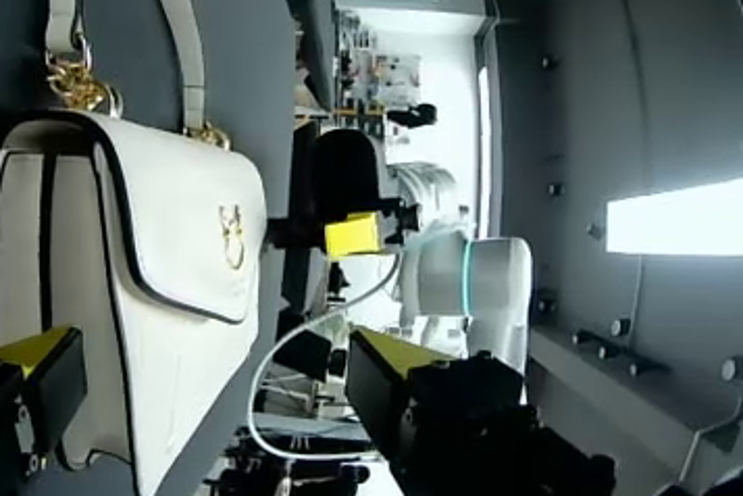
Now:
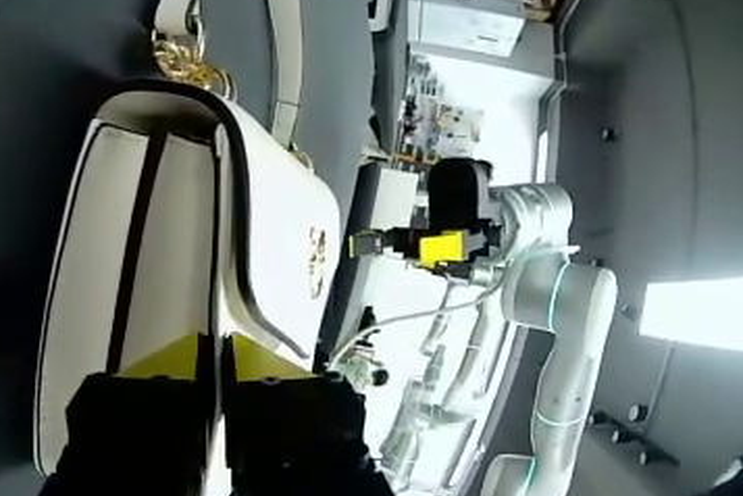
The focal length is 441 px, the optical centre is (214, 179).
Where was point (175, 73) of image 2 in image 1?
[65, 95]
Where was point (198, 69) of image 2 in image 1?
[86, 86]
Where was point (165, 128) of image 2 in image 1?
[55, 149]
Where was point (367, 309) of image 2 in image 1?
[333, 265]
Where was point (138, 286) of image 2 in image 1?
[58, 285]
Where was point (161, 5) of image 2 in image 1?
[49, 26]
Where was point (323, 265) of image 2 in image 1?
[241, 237]
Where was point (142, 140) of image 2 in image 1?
[40, 160]
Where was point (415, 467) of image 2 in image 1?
hidden
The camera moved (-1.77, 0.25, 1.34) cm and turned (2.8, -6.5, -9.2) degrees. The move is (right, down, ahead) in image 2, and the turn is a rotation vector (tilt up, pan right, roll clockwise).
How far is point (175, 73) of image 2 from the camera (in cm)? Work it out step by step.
In image 1: (65, 95)
Lens distortion: too large to triangulate
Depth by eye ≈ 14.8 cm
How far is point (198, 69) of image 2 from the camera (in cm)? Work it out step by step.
In image 1: (86, 86)
Lens distortion: small
Corrected for the turn = (86, 86) rotated by (-2.8, 6.5, 9.2) degrees = (154, 96)
Shift in x = 154 − 198 = -44 px
Pixels from centre = 154 − 214 = -60 px
Depth = (focal length × move right − pixels from centre × move ahead) / shift = (441 × (-1.77) − (-60) × 1.34) / (-44) = (-780.57 − (-80.4)) / (-44) = -700.17 / (-44) = 15.9 cm
